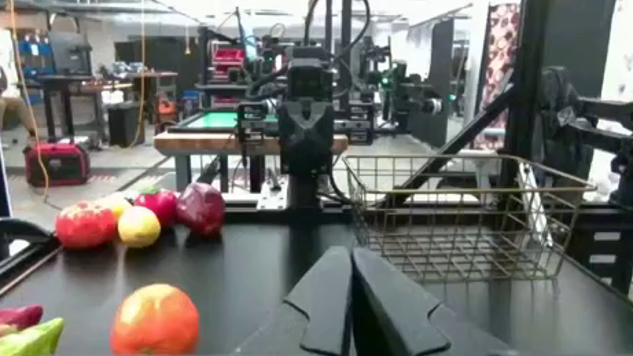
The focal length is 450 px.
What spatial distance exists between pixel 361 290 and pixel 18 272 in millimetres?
612

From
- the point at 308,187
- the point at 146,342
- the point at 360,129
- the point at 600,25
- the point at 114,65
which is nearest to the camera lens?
the point at 146,342

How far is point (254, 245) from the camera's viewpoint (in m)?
0.662

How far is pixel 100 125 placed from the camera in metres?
5.096

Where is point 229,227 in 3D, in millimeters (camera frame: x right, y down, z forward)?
(-143, 82, 735)

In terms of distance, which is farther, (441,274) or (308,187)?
(308,187)

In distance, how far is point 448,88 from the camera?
4.449 m

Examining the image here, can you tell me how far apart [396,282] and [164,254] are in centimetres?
58.8

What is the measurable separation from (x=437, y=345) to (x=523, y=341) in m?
0.440

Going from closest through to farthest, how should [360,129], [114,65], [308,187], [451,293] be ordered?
[451,293], [360,129], [308,187], [114,65]

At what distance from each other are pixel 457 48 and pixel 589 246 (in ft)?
13.528

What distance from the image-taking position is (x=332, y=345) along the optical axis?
0.061m

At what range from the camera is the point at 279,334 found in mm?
64

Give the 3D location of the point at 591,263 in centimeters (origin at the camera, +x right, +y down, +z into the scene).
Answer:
(49.5, 15.4, 79.5)

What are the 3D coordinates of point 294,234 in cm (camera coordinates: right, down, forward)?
(-3.5, 9.0, 70.9)

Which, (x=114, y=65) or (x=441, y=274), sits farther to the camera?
(x=114, y=65)

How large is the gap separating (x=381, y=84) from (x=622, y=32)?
7.232ft

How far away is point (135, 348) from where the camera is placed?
34.0 centimetres

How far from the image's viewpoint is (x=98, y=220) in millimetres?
638

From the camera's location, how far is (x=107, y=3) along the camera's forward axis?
16.101 feet

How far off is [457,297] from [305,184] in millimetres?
333

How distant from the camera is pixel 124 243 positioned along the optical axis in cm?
63.8

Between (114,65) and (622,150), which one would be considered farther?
(114,65)
